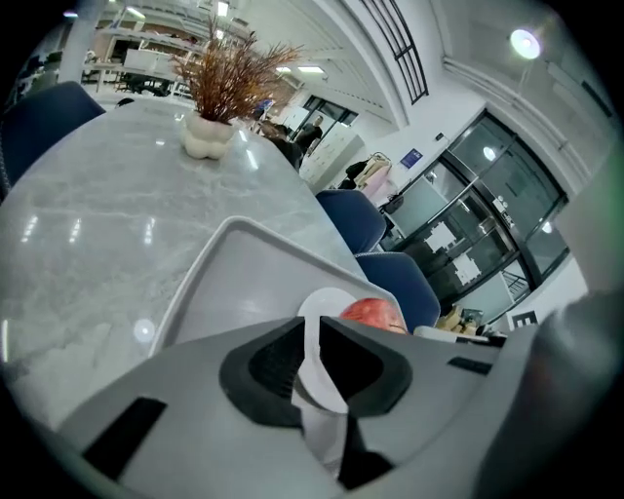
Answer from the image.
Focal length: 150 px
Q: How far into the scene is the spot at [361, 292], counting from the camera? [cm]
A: 26.8
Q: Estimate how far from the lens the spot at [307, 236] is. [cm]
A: 30.7
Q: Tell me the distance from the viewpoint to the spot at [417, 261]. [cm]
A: 280.7
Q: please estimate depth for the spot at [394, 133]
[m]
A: 2.653
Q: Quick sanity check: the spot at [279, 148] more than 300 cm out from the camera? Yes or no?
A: No
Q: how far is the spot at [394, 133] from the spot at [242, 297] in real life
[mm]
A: 4214
